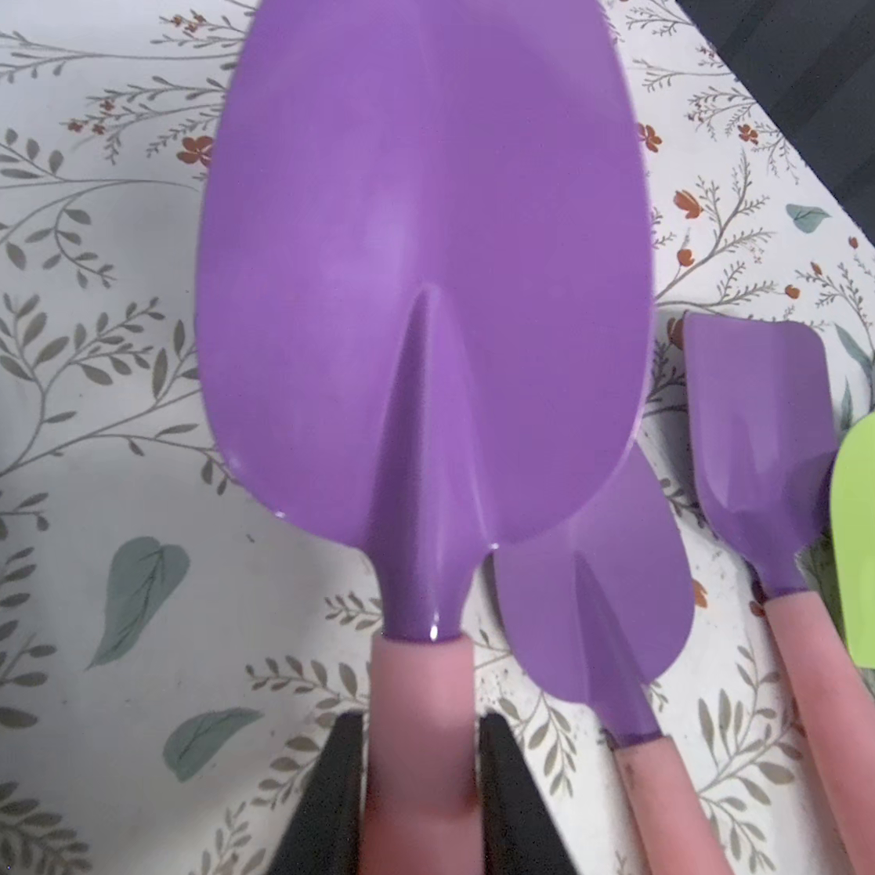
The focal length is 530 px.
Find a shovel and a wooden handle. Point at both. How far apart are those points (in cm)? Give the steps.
Shovel: pixel (427, 219), depth ≈ 7.6 cm
Wooden handle: pixel (688, 862), depth ≈ 14.1 cm
Difference in the image plane ≈ 15.3 cm
Depth difference = 14.1 − 7.6 = 6.5 cm
Total distance = √(difference in the image plane² + depth difference²) = √(15.3² + 6.5²) = 16.6 cm
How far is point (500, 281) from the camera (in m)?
0.078
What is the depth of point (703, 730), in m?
0.170
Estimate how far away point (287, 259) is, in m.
0.075
